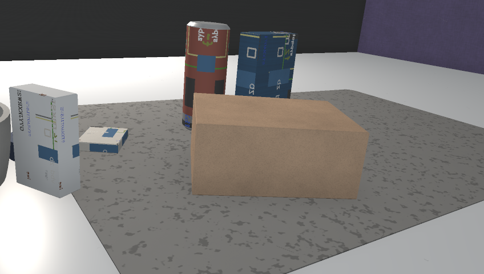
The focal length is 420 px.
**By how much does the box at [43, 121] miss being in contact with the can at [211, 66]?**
19.7 cm

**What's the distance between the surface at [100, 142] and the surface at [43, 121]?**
11.5 cm

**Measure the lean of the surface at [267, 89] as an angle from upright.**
0°

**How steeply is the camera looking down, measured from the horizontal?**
18°

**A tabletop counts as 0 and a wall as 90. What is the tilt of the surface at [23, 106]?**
90°

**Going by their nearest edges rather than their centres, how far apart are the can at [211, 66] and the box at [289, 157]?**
5.8 cm

